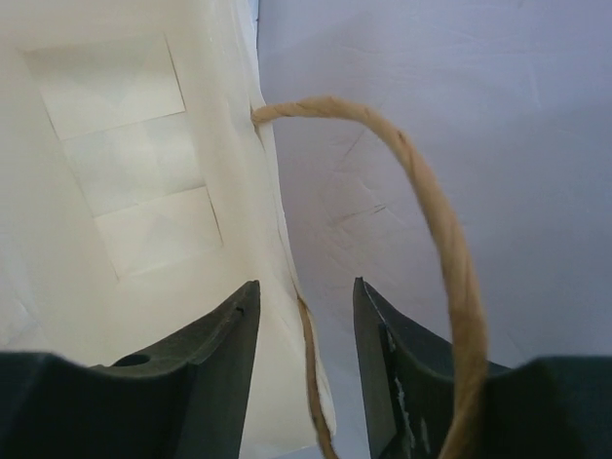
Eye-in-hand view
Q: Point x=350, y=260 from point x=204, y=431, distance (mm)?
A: 185 millimetres
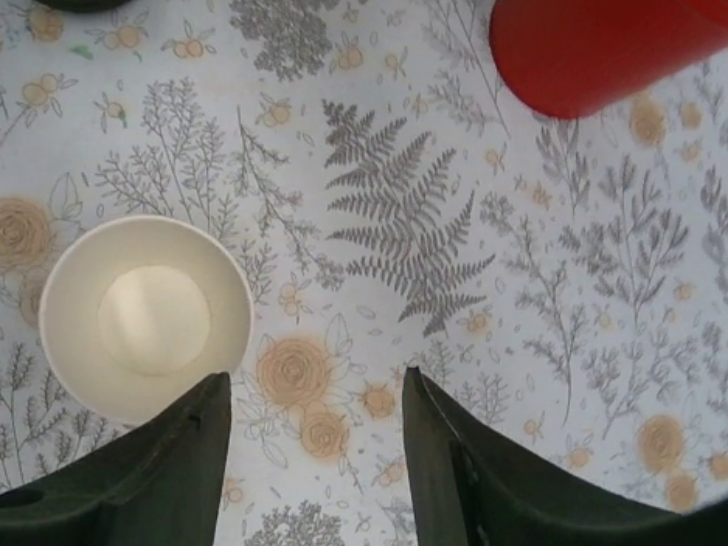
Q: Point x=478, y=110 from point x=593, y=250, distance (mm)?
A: 122 millimetres
